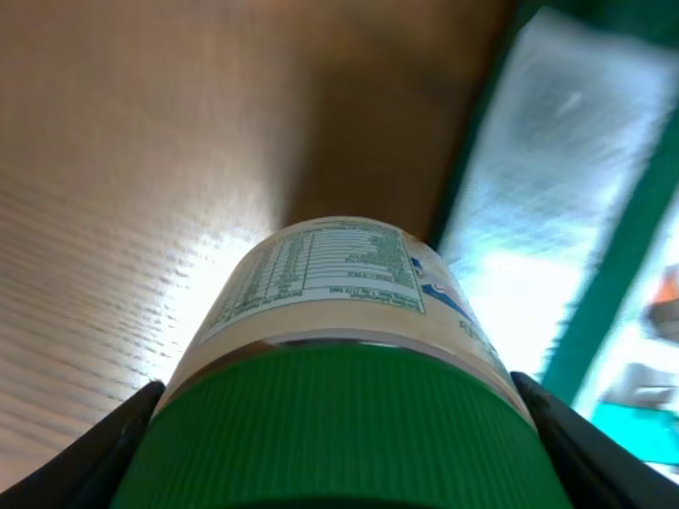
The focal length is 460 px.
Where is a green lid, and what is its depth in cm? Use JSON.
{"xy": [357, 423], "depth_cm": 5.6}
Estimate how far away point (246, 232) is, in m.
0.16
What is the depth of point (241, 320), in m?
0.08
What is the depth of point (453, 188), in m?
0.15
